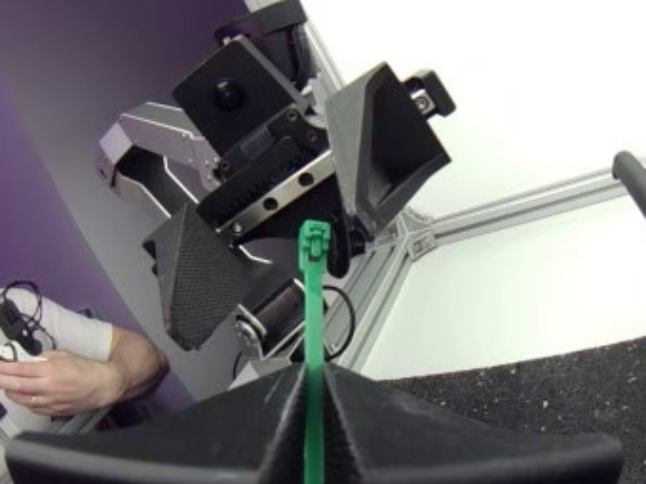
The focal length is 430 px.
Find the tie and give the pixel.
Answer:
(312, 310)

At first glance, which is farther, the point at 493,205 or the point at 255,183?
the point at 493,205

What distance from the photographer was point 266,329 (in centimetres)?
42.2

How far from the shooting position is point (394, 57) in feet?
2.188

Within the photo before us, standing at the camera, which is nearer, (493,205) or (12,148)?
(493,205)

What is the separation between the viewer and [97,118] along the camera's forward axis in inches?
48.75

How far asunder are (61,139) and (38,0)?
53.4 centimetres

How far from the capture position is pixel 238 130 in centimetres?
20.5

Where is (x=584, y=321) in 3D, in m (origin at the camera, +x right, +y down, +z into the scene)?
(0.271, 0.080, 0.384)

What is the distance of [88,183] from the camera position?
1.201m

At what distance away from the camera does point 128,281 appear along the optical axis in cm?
128.2

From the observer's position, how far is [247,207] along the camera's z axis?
0.656ft

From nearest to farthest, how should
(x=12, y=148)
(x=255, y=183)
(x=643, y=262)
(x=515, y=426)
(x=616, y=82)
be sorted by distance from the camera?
1. (x=255, y=183)
2. (x=515, y=426)
3. (x=643, y=262)
4. (x=616, y=82)
5. (x=12, y=148)

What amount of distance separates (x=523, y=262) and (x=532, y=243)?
0.170ft

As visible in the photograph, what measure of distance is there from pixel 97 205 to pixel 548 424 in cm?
132.0

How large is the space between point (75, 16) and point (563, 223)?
155.3cm

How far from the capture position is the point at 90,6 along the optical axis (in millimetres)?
1219

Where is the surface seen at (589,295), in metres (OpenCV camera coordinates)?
(0.299, 0.057, 0.416)
